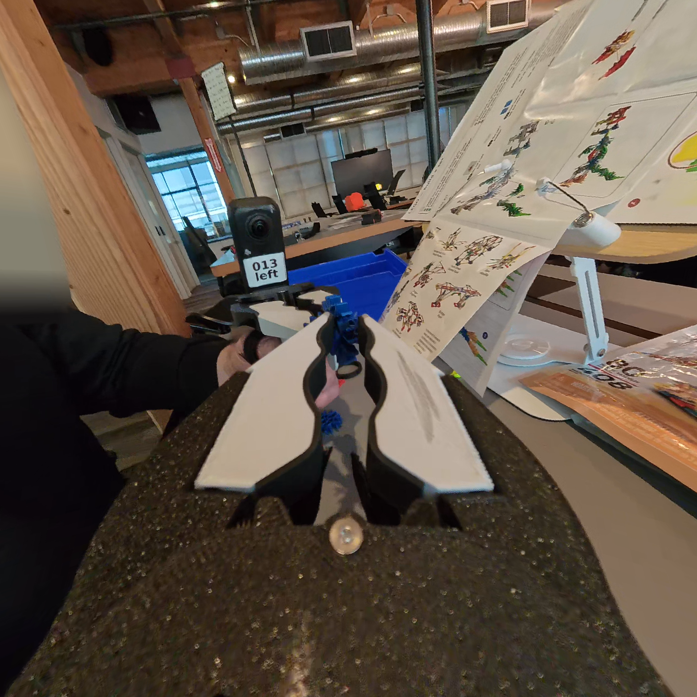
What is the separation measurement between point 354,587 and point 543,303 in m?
0.57

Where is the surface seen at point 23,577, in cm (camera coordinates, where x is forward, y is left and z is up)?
(20.9, 23.2, -16.4)

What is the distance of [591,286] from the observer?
10.76 inches

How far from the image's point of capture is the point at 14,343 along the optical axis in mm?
298

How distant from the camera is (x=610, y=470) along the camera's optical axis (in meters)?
0.23

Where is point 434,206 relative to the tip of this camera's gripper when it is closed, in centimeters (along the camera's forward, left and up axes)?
(27.6, -12.6, 19.4)

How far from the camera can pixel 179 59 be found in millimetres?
3657

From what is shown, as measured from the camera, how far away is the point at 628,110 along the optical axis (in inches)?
9.19

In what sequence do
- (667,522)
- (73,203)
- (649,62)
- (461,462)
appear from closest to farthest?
(461,462), (667,522), (649,62), (73,203)

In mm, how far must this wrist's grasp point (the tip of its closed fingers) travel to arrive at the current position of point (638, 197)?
228

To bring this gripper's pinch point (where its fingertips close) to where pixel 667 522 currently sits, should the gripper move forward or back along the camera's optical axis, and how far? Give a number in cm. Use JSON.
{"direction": "forward", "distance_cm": 3.8}

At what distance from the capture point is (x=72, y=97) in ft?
2.11

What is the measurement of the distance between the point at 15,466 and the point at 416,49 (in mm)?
5684

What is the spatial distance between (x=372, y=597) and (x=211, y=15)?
5.54 m

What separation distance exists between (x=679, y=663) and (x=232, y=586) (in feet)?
0.76

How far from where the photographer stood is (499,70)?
429mm

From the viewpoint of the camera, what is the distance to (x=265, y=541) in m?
0.05

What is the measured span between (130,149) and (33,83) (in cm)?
537.6

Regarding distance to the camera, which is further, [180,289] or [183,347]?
[180,289]

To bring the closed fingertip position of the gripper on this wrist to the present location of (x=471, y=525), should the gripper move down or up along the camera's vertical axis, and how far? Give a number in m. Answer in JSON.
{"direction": "down", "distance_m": 0.049}

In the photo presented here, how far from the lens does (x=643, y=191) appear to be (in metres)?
0.20

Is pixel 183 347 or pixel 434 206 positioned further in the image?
pixel 434 206

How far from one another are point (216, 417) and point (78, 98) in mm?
1011

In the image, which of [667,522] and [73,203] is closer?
[667,522]

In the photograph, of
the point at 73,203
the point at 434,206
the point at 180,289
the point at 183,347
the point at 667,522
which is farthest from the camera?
the point at 180,289

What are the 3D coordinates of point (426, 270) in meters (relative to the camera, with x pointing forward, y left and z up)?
(0.318, -0.084, 0.084)

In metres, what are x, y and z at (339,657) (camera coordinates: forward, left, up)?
(0.039, 0.001, -0.041)
